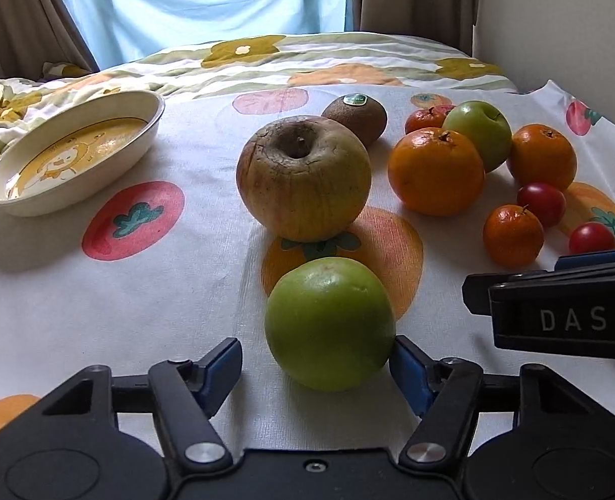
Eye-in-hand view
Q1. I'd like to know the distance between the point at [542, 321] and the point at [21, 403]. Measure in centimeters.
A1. 23 centimeters.

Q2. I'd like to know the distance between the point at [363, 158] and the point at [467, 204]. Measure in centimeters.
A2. 7 centimeters.

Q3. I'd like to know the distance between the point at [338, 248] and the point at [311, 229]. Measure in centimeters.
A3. 3 centimeters.

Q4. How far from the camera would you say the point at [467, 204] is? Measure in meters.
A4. 0.21 meters.

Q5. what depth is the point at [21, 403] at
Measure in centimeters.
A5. 14 centimeters.

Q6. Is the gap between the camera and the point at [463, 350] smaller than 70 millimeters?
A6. No.

